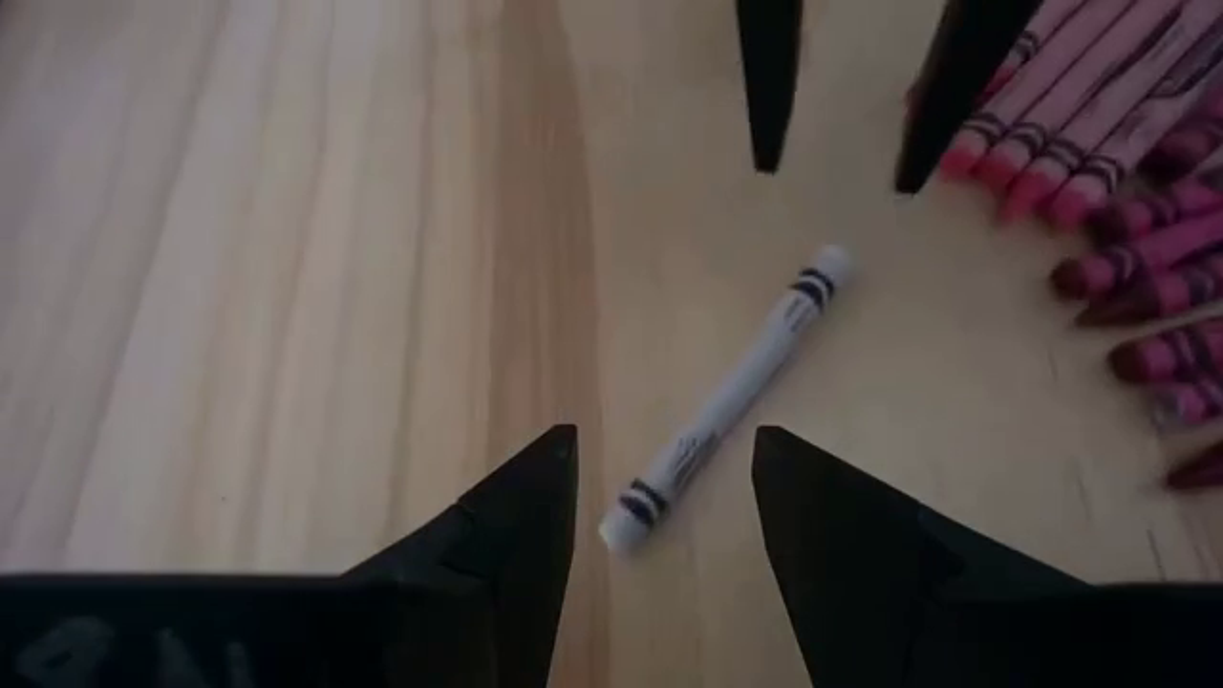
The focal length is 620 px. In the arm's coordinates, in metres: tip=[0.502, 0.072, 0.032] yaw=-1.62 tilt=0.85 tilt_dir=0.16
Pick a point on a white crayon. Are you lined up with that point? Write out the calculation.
White crayon: pixel (639, 509)
Where the gripper would land if it went straight down: (691, 492)
Gap right in the picture ≈ -0.011 m
Gap up in the picture ≈ -0.004 m
Picture right, in the arm's axes = (cos(yaw), sin(yaw)) = (cos(-1.62), sin(-1.62)) = (-0.049, -0.999)
Picture up, in the arm's axes = (-sin(yaw), cos(yaw)) = (0.999, -0.049)
Move = gap right · picture right + gap up · picture up = -0.011 · (-0.049, -0.999) + (-0.004) · (0.999, -0.049) = (-0.003, 0.011) m
Goal = tip + move = (0.502, 0.072) + (-0.003, 0.011) = (0.499, 0.083) m
Distance to move = √((-0.003)² + 0.011²) = 0.011 m
Lined up (within 0.02 m)? 0.011 < 0.02, so yes
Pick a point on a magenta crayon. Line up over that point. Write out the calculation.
Magenta crayon: pixel (1084, 96)
Where the gripper would land if it went straight down: (691, 492)
Gap right in the picture ≈ 0.096 m
Gap up in the picture ≈ 0.083 m
Picture right, in the arm's axes = (cos(yaw), sin(yaw)) = (cos(-1.62), sin(-1.62)) = (-0.049, -0.999)
Picture up, in the arm's axes = (-sin(yaw), cos(yaw)) = (0.999, -0.049)
Move = gap right · picture right + gap up · picture up = 0.096 · (-0.049, -0.999) + 0.083 · (0.999, -0.049) = (0.078, -0.100) m
Goal = tip + move = (0.502, 0.072) + (0.078, -0.100) = (0.580, -0.028) m
Distance to move = √(0.078² + (-0.100)²) = 0.127 m
Already lined up (within 0.02 m)? 0.127 ≥ 0.02, so no
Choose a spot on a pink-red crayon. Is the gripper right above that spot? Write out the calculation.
Pink-red crayon: pixel (1174, 354)
Where the gripper would land if it went straight down: (691, 492)
Gap right in the picture ≈ 0.094 m
Gap up in the picture ≈ 0.019 m
Picture right, in the arm's axes = (cos(yaw), sin(yaw)) = (cos(-1.62), sin(-1.62)) = (-0.049, -0.999)
Picture up, in the arm's axes = (-sin(yaw), cos(yaw)) = (0.999, -0.049)
Move = gap right · picture right + gap up · picture up = 0.094 · (-0.049, -0.999) + 0.019 · (0.999, -0.049) = (0.014, -0.095) m
Goal = tip + move = (0.502, 0.072) + (0.014, -0.095) = (0.516, -0.023) m
Distance to move = √(0.014² + (-0.095)²) = 0.096 m
Lined up (within 0.02 m)? 0.096 ≥ 0.02, so no
